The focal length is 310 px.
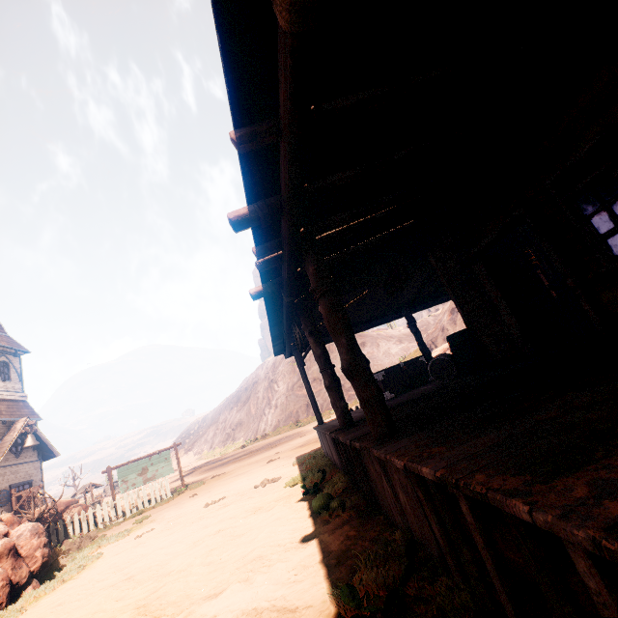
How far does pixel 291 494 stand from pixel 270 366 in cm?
5508

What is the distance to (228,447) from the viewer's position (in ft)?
161

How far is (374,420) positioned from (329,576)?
61.9 inches

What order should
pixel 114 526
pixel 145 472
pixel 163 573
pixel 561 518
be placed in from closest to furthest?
pixel 561 518 → pixel 163 573 → pixel 114 526 → pixel 145 472

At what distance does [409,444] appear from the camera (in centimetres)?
281

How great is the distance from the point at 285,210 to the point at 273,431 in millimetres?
40850

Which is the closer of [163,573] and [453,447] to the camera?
[453,447]

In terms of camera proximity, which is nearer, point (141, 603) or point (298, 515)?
point (141, 603)

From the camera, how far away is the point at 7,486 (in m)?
19.5

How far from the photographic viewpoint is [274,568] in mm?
3689

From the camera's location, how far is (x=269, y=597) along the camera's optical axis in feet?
10.3

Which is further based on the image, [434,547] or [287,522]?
[287,522]

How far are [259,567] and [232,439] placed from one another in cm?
5274

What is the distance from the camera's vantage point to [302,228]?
4.07 meters

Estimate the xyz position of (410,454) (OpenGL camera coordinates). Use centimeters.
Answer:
(81, -115, -245)

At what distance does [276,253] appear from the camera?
435cm

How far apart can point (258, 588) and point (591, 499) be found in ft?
11.8

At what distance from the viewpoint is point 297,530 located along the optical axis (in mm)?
4598

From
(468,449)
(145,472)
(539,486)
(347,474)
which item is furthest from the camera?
(145,472)

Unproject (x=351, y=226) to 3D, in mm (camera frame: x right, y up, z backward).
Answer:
(624, 1227, -4594)

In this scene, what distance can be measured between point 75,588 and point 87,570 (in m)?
1.36

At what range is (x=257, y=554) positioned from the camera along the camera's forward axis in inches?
171

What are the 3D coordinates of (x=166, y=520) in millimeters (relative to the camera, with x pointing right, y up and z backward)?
(-4375, -6511, -9492)
